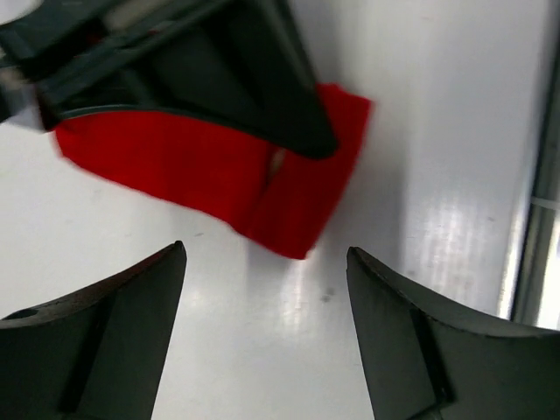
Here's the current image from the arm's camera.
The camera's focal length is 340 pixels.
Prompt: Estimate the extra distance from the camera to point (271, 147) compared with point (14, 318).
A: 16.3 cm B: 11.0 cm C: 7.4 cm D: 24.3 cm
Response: B

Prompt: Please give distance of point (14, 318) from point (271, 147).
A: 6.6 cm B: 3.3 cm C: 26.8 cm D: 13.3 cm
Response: D

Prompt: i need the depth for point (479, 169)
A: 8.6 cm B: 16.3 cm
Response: B

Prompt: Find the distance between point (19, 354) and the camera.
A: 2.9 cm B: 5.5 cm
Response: B

